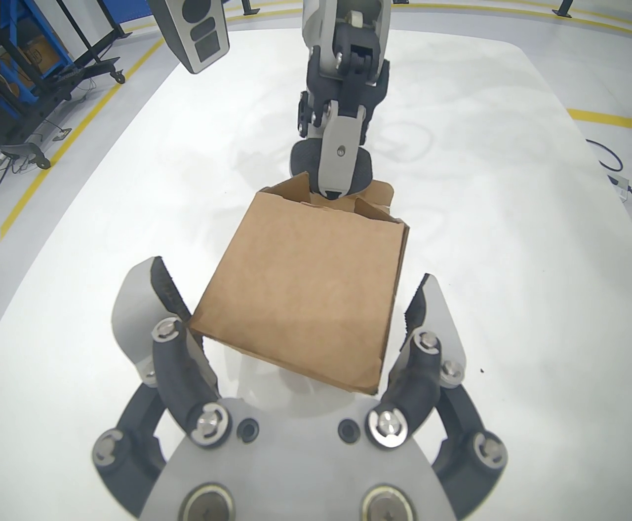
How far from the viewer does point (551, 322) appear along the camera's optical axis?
0.535 feet

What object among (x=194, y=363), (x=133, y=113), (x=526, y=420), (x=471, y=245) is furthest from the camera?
(x=133, y=113)

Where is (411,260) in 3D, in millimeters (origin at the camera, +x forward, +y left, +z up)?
(195, -91, 4)

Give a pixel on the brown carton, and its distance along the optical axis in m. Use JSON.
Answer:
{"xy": [305, 296], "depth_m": 0.098}

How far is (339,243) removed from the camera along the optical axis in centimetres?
10.9

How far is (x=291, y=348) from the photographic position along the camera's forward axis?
88 millimetres

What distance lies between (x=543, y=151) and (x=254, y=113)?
1.131 ft

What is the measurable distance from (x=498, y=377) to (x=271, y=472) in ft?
0.570

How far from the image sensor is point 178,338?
0.078 metres

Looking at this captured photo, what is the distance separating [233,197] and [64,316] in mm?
184

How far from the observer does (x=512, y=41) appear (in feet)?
4.873

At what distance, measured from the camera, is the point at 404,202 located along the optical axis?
223mm

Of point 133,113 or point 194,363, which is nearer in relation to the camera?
point 194,363

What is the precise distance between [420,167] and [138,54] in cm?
306.4

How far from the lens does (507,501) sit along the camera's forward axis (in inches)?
4.67

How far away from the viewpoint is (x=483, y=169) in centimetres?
23.5

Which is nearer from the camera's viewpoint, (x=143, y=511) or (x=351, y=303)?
(x=143, y=511)

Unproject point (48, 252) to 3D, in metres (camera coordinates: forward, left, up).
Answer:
(0.225, 0.260, 0.012)
